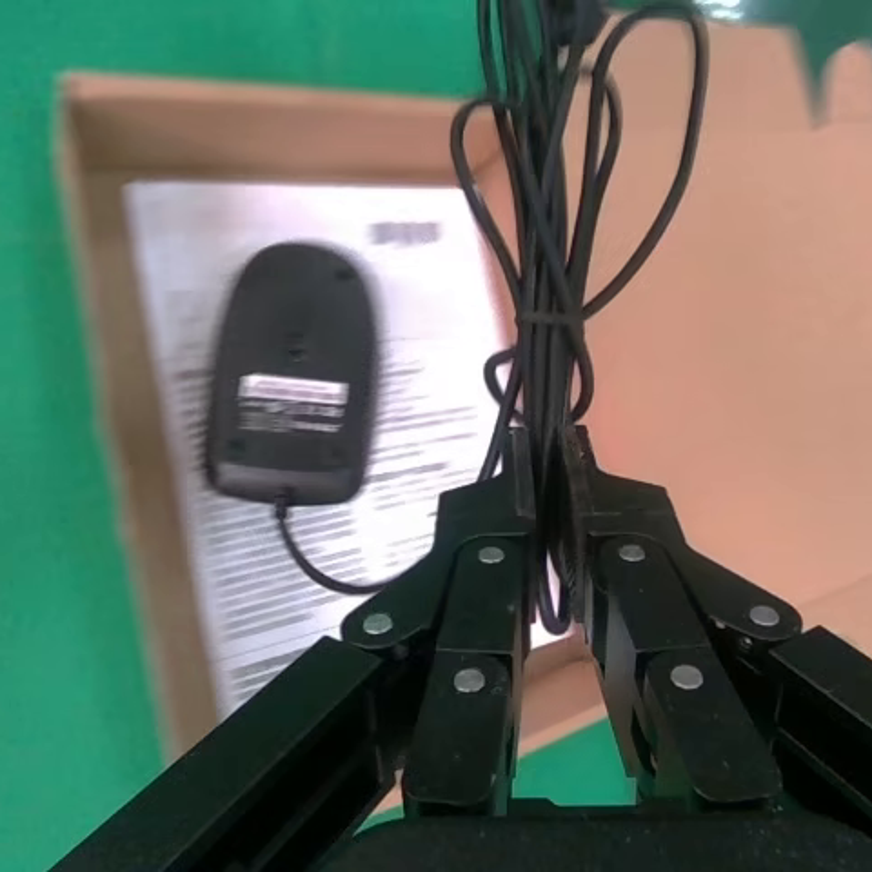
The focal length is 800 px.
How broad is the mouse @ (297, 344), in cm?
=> Something like 6 centimeters.
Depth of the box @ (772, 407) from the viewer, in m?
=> About 0.36 meters from the camera.
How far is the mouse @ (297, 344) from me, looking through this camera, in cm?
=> Maybe 29 centimeters.
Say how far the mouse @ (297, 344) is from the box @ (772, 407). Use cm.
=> Looks like 21 centimeters.
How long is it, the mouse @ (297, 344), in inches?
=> Approximately 4 inches.
